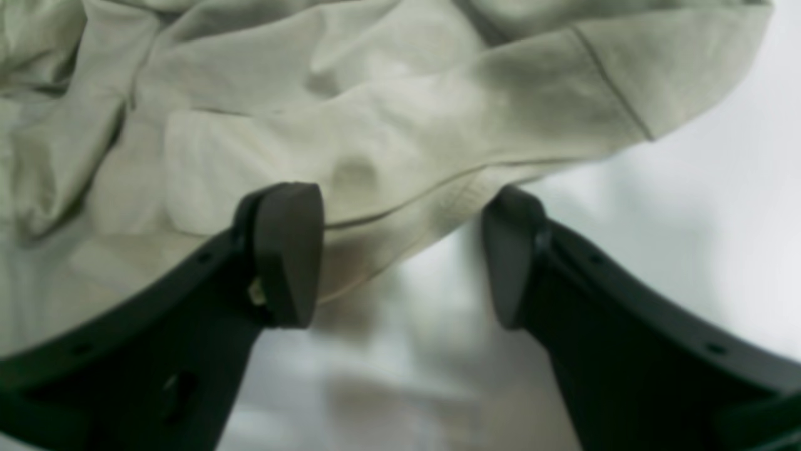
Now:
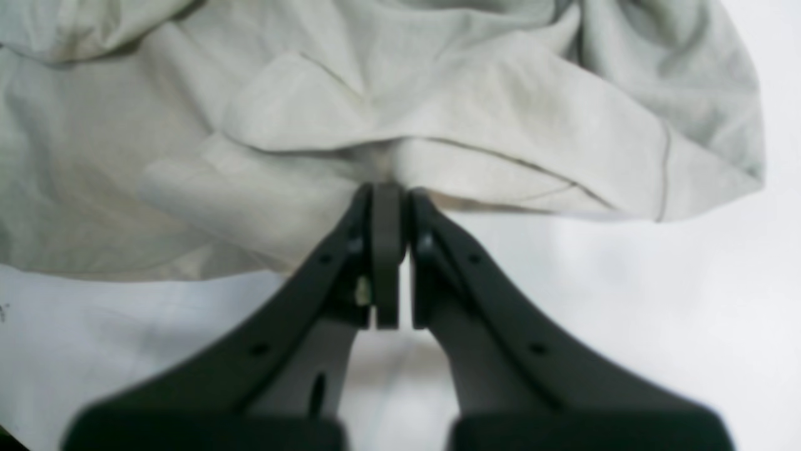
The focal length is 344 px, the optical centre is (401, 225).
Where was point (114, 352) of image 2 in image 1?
out of view
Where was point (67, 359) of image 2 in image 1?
out of view
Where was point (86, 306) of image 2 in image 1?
out of view
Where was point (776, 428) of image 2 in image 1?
out of view
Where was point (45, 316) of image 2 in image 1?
out of view
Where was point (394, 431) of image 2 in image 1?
out of view
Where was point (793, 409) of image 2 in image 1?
out of view
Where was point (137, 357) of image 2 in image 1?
out of view
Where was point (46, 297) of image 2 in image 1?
out of view
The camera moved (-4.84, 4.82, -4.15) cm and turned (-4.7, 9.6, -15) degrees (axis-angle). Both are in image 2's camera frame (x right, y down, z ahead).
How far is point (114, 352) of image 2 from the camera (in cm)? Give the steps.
Same point in image 1: out of view, so can't triangulate
Depth ≈ 23.5 cm
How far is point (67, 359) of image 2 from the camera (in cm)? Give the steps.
Same point in image 1: out of view, so can't triangulate
Depth ≈ 24.1 cm
